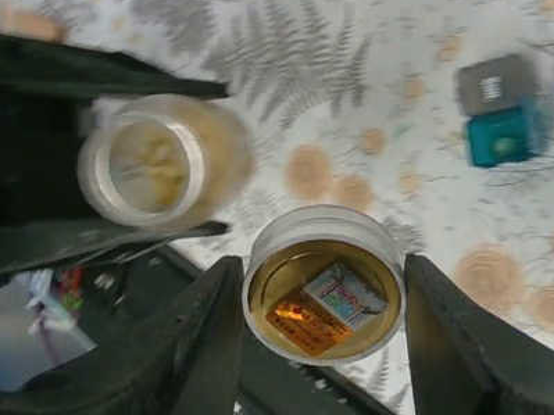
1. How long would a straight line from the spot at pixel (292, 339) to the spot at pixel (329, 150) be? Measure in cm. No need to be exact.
Close to 28 centimetres.
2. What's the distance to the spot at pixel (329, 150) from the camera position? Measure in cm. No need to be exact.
Roughly 42 centimetres from the viewpoint.
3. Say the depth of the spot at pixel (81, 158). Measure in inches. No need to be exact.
Close to 11 inches.
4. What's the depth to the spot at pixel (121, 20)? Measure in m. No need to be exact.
The spot at pixel (121, 20) sits about 0.55 metres away.
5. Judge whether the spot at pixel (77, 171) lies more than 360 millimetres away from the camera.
no
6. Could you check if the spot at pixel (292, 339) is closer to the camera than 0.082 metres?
no
